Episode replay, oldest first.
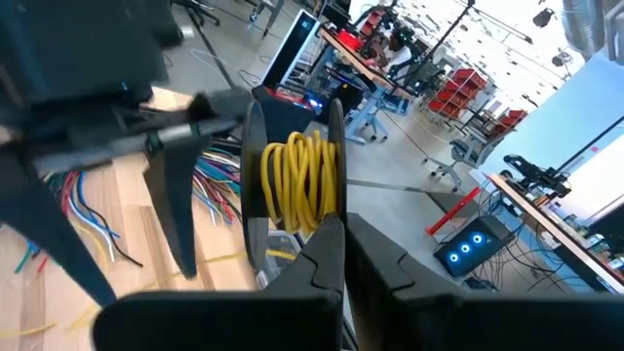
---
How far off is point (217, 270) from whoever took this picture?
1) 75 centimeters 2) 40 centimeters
2) 40 centimeters
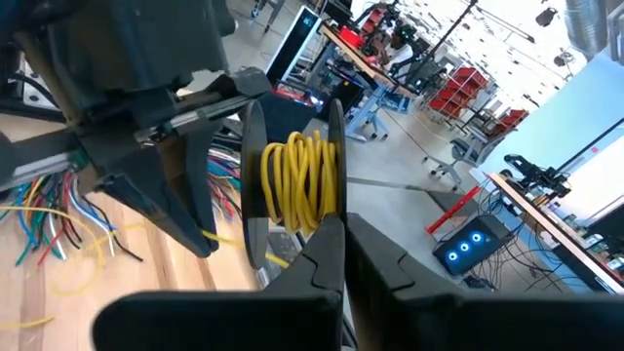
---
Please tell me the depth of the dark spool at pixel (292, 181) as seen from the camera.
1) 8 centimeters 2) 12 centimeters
2) 12 centimeters
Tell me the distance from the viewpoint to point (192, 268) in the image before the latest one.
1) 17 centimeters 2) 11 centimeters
1) 17 centimeters
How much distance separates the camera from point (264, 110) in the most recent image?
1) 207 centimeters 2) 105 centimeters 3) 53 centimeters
1) 207 centimeters
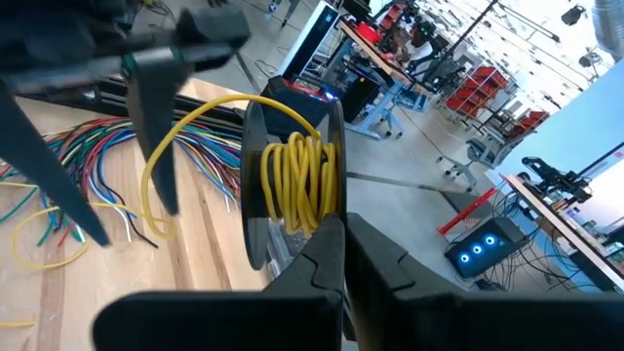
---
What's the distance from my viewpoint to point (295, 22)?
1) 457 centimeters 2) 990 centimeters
1) 457 centimeters
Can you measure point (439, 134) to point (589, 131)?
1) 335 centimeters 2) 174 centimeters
2) 174 centimeters
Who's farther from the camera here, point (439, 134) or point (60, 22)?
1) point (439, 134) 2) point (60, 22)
1) point (439, 134)
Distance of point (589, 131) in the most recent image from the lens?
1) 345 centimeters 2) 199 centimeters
1) 345 centimeters
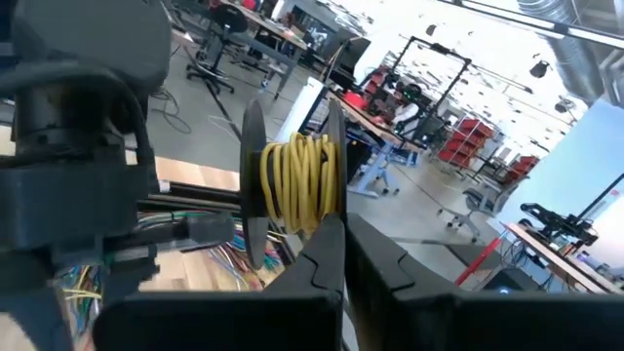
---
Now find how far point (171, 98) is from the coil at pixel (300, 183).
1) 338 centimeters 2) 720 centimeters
1) 338 centimeters
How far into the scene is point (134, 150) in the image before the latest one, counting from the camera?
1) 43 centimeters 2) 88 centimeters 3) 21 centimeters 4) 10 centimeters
1) 43 centimeters
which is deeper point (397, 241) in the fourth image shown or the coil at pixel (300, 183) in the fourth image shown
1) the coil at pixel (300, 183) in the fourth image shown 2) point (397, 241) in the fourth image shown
2) point (397, 241) in the fourth image shown
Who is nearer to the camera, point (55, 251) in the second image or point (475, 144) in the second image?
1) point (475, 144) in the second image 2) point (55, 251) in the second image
2) point (55, 251) in the second image
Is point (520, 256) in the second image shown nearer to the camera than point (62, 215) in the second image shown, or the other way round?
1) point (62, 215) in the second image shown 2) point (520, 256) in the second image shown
1) point (62, 215) in the second image shown
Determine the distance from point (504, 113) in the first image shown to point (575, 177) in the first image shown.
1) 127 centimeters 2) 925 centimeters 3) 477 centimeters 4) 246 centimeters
1) 127 centimeters
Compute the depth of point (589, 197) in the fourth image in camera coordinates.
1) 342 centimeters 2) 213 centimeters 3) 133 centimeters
1) 342 centimeters
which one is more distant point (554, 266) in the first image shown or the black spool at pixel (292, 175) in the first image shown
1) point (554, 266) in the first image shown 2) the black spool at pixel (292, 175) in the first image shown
1) point (554, 266) in the first image shown
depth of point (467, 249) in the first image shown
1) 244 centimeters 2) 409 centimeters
1) 244 centimeters
